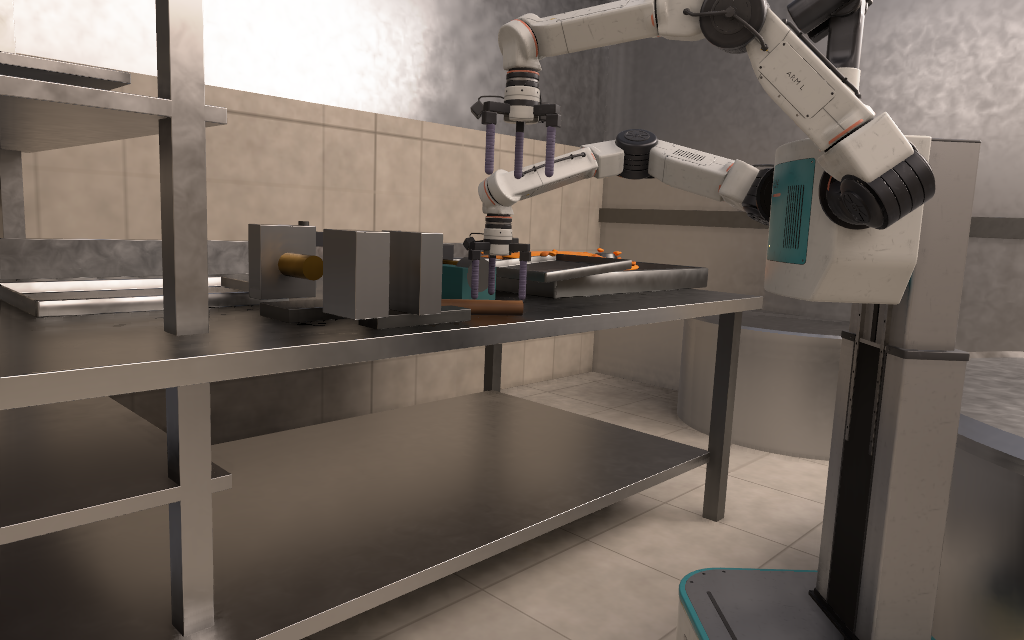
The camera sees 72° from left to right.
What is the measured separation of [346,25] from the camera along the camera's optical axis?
11.288 feet

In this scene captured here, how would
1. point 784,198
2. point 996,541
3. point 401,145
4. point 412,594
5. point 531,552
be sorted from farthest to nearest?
point 401,145 → point 531,552 → point 412,594 → point 996,541 → point 784,198

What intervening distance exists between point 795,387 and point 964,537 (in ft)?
6.185

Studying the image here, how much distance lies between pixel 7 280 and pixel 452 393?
2530 mm

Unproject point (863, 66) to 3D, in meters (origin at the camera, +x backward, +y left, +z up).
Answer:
(-3.779, -1.892, 1.365)

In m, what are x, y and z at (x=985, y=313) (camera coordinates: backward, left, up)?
(-3.472, -2.342, 0.032)

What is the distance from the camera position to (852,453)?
1.464 meters

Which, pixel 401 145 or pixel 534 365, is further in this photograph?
pixel 534 365

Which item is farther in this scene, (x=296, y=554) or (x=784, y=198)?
(x=296, y=554)

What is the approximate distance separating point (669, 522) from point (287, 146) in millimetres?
2359

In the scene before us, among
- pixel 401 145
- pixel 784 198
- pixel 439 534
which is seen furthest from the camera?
pixel 401 145

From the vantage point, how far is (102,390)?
1.014 meters

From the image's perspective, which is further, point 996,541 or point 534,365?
point 534,365

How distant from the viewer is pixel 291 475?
2209 millimetres

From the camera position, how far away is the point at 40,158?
102.19 inches

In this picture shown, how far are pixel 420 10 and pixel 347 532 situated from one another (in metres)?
2.916

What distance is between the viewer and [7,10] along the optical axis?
7.061 ft

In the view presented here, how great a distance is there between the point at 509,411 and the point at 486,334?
154.6 centimetres

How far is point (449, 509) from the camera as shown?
6.571ft

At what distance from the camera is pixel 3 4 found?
2.144 meters

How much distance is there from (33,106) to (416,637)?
1.458 m

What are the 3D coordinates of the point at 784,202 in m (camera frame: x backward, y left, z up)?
(-1.368, -0.531, 0.229)

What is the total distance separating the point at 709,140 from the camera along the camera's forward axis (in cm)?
443.2
